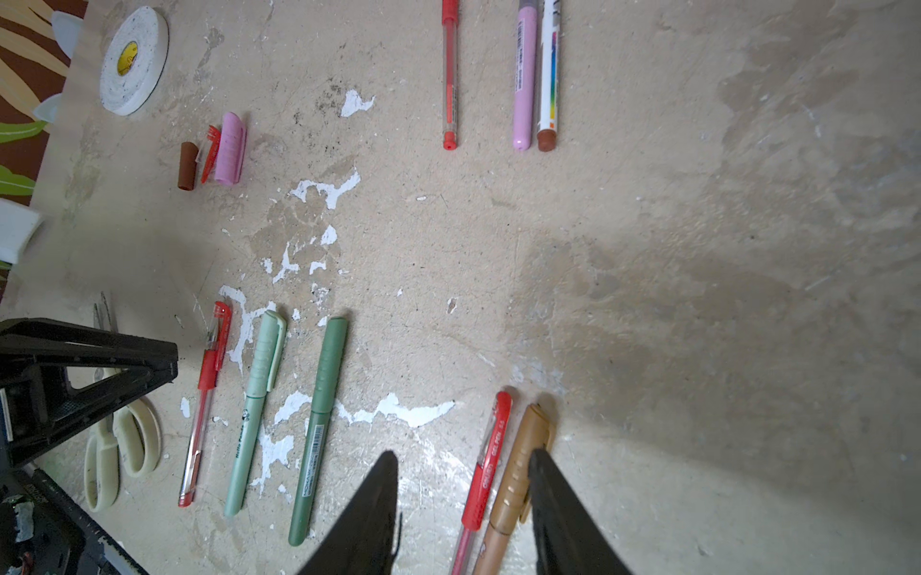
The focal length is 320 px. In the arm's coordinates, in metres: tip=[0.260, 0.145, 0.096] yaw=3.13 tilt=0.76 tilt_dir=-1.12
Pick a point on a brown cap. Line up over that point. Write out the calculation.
Brown cap: at (190, 150)
Where the gripper would land: (518, 417)
Error right in the picture ~ -0.303 m
Error up in the picture ~ 0.210 m
Picture right, in the arm's axes = (cos(yaw), sin(yaw)) = (cos(3.13), sin(3.13)) = (-1.000, 0.012)
Picture up, in the arm's axes = (-sin(yaw), cos(yaw)) = (-0.012, -1.000)
Move = error right * picture right + error up * picture up = -0.303 * (-1.000, 0.012) + 0.210 * (-0.012, -1.000) = (0.300, -0.214) m
New position = tip + move = (0.260, 0.145) + (0.300, -0.214) = (0.560, -0.069) m
Length of the move = sqrt(0.300**2 + (-0.214)**2) = 0.369 m
Lined up to begin with (within 0.02 m)? 0.369 >= 0.02, so no
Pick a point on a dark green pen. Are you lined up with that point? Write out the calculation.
Dark green pen: at (334, 340)
Where the gripper would land: (518, 417)
Error right in the picture ~ -0.115 m
Error up in the picture ~ 0.040 m
Picture right, in the arm's axes = (cos(yaw), sin(yaw)) = (cos(3.13), sin(3.13)) = (-1.000, 0.012)
Picture up, in the arm's axes = (-sin(yaw), cos(yaw)) = (-0.012, -1.000)
Move = error right * picture right + error up * picture up = -0.115 * (-1.000, 0.012) + 0.040 * (-0.012, -1.000) = (0.115, -0.041) m
New position = tip + move = (0.260, 0.145) + (0.115, -0.041) = (0.375, 0.104) m
Length of the move = sqrt(0.115**2 + (-0.041)**2) = 0.122 m
Lined up (within 0.02 m)? 0.122 >= 0.02, so no
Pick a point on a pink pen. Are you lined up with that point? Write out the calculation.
Pink pen: at (525, 52)
Where the gripper would land: (518, 417)
Error right in the picture ~ 0.016 m
Error up in the picture ~ 0.191 m
Picture right, in the arm's axes = (cos(yaw), sin(yaw)) = (cos(3.13), sin(3.13)) = (-1.000, 0.012)
Picture up, in the arm's axes = (-sin(yaw), cos(yaw)) = (-0.012, -1.000)
Move = error right * picture right + error up * picture up = 0.016 * (-1.000, 0.012) + 0.191 * (-0.012, -1.000) = (-0.018, -0.191) m
New position = tip + move = (0.260, 0.145) + (-0.018, -0.191) = (0.242, -0.046) m
Length of the move = sqrt((-0.018)**2 + (-0.191)**2) = 0.192 m
Lined up (within 0.02 m)? 0.192 >= 0.02, so no
